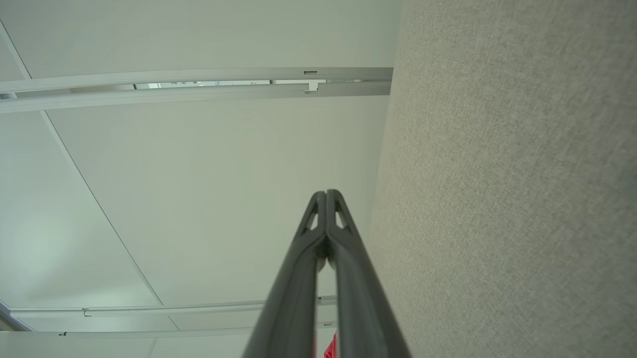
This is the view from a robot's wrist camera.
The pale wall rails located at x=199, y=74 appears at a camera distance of 66.0 cm.
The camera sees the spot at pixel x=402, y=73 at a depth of 32.5 cm.
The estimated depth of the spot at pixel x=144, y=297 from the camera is 108.6 cm.
